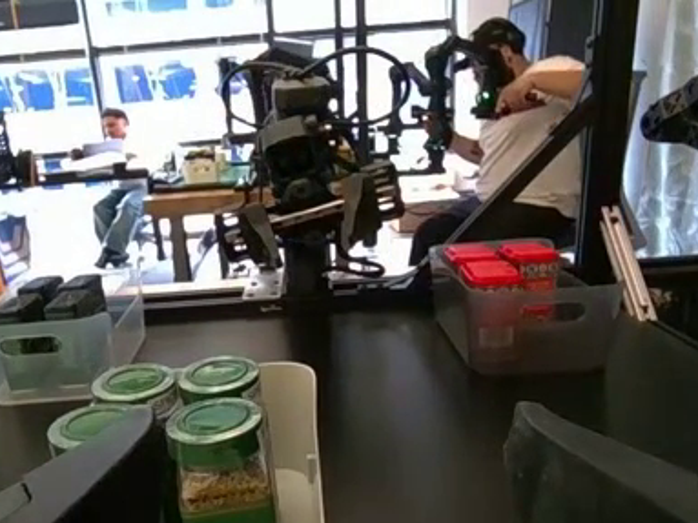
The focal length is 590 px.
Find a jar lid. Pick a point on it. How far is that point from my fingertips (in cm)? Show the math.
Where the fingertips would meet: pixel (335, 438), depth ~ 11.0 cm
Jar lid: pixel (212, 429), depth ~ 26.1 cm
Forward = object depth - fingertip depth = 26.1 - 11.0 = 15.1 cm
Right of the fingertips ~ -4.0 cm
Down from the fingertips ~ 2.2 cm
Distance = sqrt(forward**2 + right**2 + down**2) = sqrt(15.1**2 + (-4.0)**2 + 2.2**2) = 15.8 cm
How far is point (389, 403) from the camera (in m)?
0.441
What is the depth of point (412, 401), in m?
0.441
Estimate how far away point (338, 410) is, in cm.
44.0
